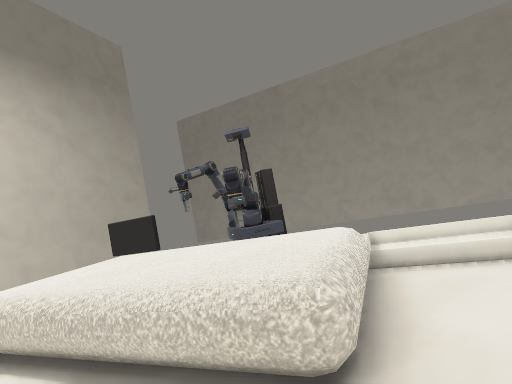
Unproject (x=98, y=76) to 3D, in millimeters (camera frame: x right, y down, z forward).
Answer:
(-2746, -2014, 5019)

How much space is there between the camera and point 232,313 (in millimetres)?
364

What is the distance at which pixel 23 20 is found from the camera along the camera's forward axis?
13.261 feet

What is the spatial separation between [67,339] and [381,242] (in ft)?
3.062

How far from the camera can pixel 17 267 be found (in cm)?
344.3

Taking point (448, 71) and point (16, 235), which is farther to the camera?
point (448, 71)

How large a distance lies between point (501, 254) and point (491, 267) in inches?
2.42

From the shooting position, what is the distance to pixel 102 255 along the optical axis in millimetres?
4462

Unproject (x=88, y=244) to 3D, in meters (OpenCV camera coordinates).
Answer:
(-2.497, 0.783, 4.292)

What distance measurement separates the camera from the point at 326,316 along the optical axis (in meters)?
0.326

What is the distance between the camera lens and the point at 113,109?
518.1 cm

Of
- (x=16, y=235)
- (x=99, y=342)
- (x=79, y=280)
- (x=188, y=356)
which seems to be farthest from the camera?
(x=16, y=235)

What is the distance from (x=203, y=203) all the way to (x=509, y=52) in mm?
9282

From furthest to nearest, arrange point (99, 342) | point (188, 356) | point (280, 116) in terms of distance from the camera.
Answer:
point (280, 116) → point (99, 342) → point (188, 356)

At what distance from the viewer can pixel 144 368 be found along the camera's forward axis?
46.3 centimetres

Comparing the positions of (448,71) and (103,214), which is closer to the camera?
(103,214)

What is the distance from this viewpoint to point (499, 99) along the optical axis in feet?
22.279

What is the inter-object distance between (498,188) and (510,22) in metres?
3.842

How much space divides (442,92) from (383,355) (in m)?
8.655

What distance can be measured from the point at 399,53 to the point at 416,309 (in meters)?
8.806

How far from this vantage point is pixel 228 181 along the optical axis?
4.150 ft

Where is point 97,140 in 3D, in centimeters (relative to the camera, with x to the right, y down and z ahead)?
(-262.2, -85.2, 476.2)

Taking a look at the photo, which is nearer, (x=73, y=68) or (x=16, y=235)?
(x=16, y=235)
